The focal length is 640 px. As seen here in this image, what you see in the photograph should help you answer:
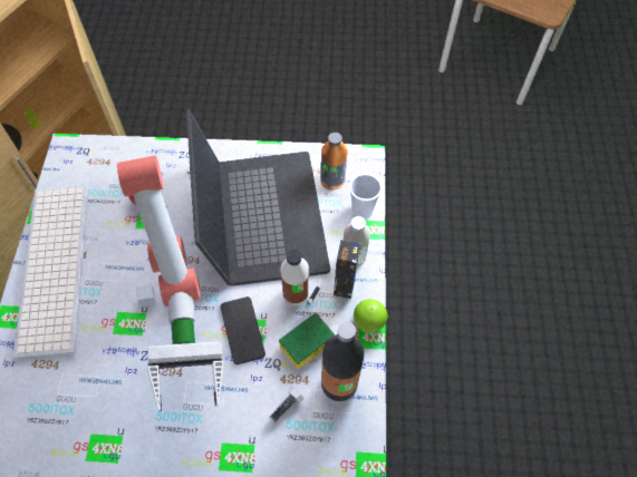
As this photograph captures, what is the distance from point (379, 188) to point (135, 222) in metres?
0.584

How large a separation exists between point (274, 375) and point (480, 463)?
43.87 inches

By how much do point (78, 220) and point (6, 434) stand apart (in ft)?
1.646

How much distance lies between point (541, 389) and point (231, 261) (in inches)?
53.22

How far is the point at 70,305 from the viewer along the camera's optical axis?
139.0 cm

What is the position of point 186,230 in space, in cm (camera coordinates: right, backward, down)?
(-31.2, -150.7, -2.0)

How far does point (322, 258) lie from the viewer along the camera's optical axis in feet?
4.797

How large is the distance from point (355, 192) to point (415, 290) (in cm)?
103.0

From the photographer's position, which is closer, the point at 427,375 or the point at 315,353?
the point at 315,353

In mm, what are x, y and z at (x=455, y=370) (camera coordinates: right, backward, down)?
(484, -2296, 467)

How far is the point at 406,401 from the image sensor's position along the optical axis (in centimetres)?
223.8

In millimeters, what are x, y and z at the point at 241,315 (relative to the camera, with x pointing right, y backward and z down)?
(-168, -1394, 169)

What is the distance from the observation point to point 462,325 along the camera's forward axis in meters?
2.379

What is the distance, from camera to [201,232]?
127.9cm

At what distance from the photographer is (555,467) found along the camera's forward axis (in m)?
2.141

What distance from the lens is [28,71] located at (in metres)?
1.993

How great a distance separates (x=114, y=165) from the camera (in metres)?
1.597

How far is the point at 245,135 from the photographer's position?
280.3 centimetres

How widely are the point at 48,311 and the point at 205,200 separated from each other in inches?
16.81
